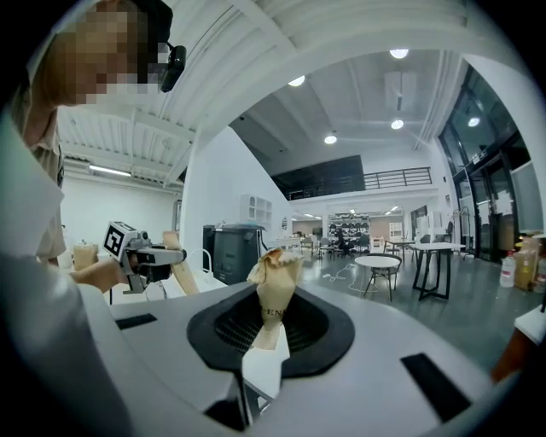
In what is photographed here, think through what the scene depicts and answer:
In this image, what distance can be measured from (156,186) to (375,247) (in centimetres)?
1249.5

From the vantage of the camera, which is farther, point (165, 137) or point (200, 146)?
point (165, 137)

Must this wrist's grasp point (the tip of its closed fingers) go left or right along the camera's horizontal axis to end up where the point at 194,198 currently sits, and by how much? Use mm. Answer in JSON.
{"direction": "left", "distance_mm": 988}

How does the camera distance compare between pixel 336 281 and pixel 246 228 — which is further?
pixel 336 281

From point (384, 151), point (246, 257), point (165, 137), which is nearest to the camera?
point (246, 257)

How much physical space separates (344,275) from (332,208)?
14.640 feet

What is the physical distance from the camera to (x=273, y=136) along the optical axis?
6.068m

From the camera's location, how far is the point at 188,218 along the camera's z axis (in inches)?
53.12

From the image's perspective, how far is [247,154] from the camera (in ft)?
11.281

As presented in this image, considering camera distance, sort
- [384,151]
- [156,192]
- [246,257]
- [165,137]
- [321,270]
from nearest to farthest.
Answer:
[246,257] < [165,137] < [321,270] < [156,192] < [384,151]

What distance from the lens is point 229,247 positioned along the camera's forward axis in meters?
1.446

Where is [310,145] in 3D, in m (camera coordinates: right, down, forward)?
(1.968, -4.063, 6.621)

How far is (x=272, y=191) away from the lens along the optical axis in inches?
167.59

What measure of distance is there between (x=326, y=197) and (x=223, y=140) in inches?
201.97

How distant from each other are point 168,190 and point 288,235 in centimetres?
455.5

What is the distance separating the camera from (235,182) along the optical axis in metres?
3.014

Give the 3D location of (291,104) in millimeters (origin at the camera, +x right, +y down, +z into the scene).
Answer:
(677, -4782, 4418)

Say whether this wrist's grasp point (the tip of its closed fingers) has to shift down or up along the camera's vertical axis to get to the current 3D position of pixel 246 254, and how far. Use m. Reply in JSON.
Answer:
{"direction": "down", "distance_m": 0.393}

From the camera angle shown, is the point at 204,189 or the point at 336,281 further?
the point at 336,281

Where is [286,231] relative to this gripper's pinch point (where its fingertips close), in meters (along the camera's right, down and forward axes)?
(0.415, 0.493, 4.680)

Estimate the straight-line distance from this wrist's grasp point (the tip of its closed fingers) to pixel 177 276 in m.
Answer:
0.255

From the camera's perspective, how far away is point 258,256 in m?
1.622

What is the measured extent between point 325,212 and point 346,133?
14.229 ft

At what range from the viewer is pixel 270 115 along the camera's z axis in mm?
5017

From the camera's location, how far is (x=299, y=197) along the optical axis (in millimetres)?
7821

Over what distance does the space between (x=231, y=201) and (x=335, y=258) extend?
403.6 centimetres

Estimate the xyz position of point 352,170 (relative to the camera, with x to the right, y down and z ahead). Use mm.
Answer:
(4028, -2444, 5906)
